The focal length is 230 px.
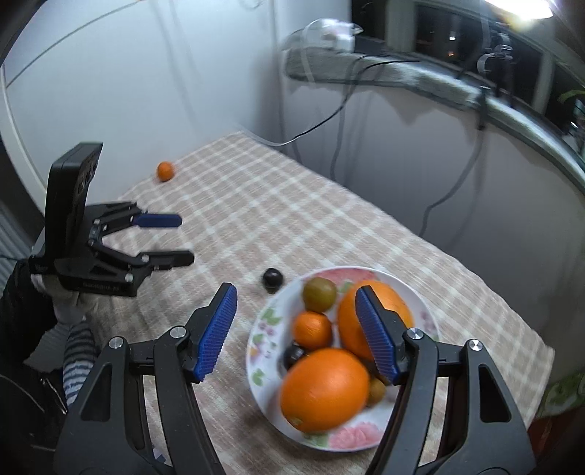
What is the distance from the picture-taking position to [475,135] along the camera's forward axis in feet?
0.81

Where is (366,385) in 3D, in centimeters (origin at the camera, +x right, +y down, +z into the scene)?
(5.2, 11.2, 12.9)

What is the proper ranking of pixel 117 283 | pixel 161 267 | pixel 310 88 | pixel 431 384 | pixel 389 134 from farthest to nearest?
pixel 310 88, pixel 389 134, pixel 161 267, pixel 117 283, pixel 431 384

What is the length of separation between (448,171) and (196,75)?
21.12 inches

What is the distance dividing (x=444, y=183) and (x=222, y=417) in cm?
47.5

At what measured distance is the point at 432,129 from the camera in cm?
30.4

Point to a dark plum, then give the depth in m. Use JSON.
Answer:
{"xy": [272, 279], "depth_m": 0.232}

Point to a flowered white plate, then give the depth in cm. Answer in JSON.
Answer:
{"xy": [257, 369], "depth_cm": 16.4}

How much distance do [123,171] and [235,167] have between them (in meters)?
0.26

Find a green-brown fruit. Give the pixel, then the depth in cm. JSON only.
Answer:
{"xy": [319, 293], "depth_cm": 18.7}

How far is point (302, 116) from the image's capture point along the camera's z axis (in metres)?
0.53

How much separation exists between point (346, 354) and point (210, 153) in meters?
0.46

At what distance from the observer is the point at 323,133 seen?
51.5 cm

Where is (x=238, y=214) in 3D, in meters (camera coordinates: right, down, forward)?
(-0.082, -0.025, 0.322)

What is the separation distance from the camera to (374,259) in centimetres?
26.4

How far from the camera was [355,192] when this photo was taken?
0.55m

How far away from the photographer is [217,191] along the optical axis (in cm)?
36.1

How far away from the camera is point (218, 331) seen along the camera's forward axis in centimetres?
8.6

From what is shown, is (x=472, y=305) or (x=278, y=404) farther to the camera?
(x=472, y=305)

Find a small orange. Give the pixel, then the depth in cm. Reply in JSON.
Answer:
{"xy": [165, 170], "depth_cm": 38.4}

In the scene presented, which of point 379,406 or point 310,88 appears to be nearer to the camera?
point 379,406
